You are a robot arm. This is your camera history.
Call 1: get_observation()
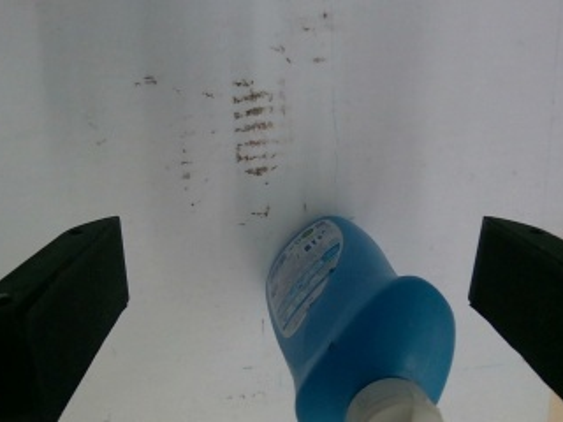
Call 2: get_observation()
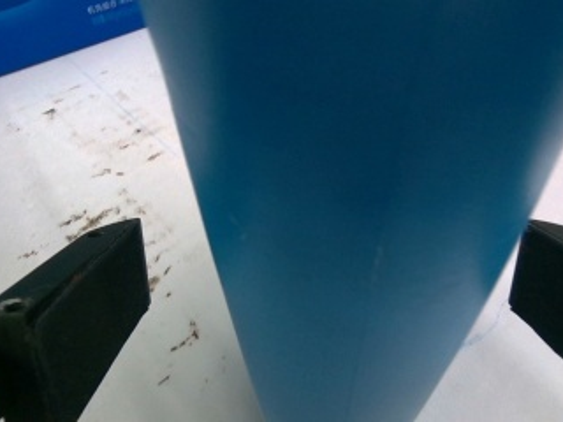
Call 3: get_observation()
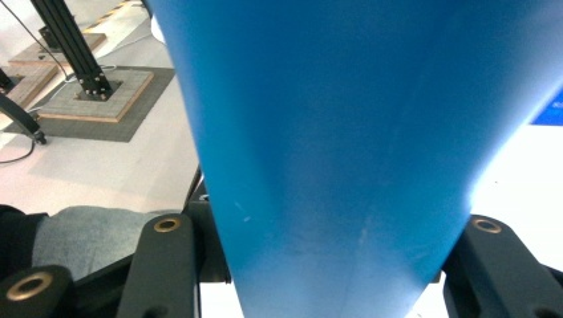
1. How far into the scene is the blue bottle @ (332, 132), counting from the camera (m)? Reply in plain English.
Roughly 0.042 m from the viewpoint.
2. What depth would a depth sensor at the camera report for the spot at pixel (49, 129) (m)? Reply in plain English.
The depth is 1.298 m.
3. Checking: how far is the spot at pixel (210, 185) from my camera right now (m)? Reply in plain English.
Around 0.058 m.
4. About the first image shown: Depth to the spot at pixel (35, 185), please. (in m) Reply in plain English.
Estimated at 0.280 m.
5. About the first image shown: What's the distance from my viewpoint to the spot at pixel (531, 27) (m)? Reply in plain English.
Close to 0.301 m.
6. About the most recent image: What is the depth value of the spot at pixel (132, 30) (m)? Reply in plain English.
Around 1.985 m.
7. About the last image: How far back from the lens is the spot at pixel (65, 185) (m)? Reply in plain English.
I'd estimate 1.072 m.
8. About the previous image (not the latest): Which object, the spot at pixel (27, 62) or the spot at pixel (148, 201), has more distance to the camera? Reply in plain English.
The spot at pixel (27, 62) is farther.
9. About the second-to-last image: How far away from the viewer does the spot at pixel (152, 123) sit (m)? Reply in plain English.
It's roughly 0.264 m from the lens.
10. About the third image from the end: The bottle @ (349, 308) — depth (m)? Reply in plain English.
0.172 m or so.
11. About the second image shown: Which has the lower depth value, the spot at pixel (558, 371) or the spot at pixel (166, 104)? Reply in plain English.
The spot at pixel (558, 371), I think.
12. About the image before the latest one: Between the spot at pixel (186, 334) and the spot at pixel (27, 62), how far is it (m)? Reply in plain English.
About 0.293 m.
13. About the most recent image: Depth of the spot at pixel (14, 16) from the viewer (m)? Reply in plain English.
That's 1.737 m.
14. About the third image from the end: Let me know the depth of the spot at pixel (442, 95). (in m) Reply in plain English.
The camera is 0.303 m from the spot at pixel (442, 95).
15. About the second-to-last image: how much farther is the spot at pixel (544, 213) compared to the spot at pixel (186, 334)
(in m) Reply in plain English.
About 0.034 m further away.
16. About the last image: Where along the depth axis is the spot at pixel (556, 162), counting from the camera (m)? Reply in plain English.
I'd estimate 0.264 m.
